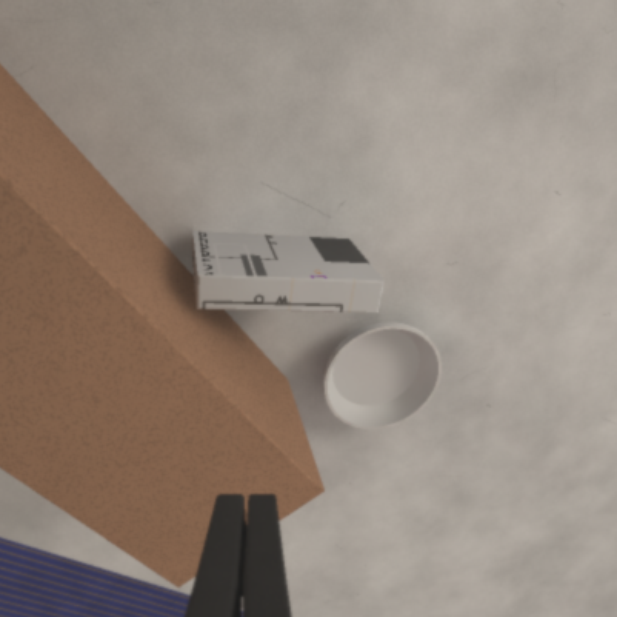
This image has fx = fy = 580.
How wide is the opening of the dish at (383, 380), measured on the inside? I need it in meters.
Around 0.06 meters.

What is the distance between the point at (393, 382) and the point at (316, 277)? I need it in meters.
Around 0.11 meters.

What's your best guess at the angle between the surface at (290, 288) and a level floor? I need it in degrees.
Around 1°.

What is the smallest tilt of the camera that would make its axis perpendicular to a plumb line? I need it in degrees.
Around 62°.

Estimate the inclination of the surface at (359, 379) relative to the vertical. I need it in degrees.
Around 90°.

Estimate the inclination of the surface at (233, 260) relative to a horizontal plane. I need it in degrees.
Around 90°.

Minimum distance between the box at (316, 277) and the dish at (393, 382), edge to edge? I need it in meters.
Around 0.03 meters.

